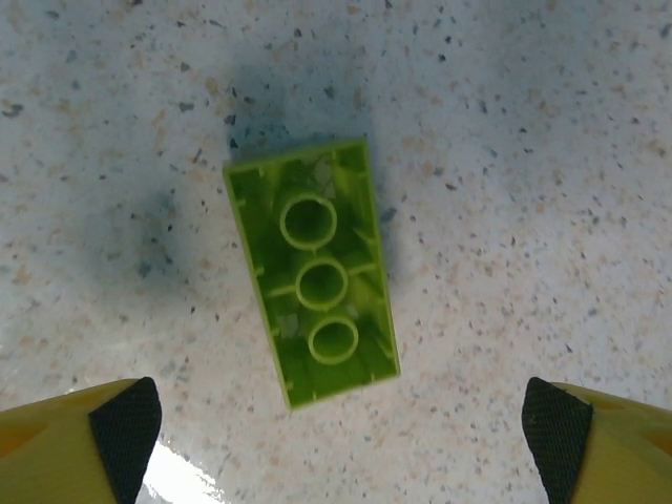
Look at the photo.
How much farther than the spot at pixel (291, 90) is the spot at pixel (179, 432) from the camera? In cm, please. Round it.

2

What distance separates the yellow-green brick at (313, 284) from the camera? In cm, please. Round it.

11

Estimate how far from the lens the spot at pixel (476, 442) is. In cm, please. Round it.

16

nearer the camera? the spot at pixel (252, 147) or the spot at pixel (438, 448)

spot at pixel (252, 147)

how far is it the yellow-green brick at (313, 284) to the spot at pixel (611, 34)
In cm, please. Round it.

12

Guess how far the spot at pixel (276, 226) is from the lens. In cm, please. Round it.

10

